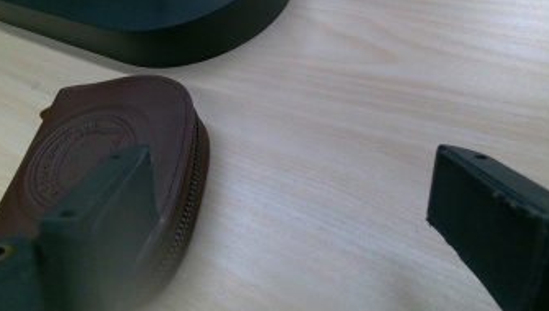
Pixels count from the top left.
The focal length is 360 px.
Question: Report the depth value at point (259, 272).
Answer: It's about 14.4 centimeters away.

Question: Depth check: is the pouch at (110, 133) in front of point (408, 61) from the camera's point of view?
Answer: yes

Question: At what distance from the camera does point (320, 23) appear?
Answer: Close to 21.0 centimeters.

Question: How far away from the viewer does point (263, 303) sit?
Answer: It's 13.8 centimeters away.

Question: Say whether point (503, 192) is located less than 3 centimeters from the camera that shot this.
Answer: no

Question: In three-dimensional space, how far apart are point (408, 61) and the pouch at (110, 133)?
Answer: I'd say 15.2 centimeters.

